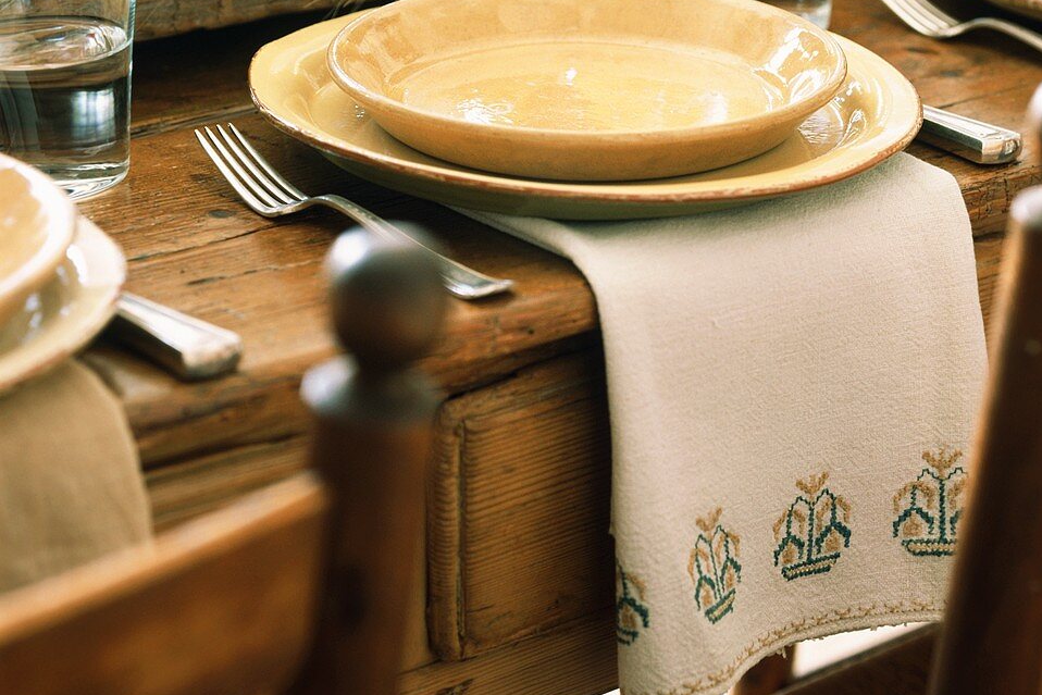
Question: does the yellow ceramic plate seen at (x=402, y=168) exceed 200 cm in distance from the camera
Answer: No.

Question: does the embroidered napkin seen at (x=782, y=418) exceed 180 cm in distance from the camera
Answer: No.

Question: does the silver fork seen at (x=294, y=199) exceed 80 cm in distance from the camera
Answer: Yes.

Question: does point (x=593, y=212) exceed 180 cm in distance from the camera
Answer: No.

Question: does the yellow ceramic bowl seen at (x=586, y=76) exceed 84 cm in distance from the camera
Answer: Yes.

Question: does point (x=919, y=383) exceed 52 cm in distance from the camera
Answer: Yes.

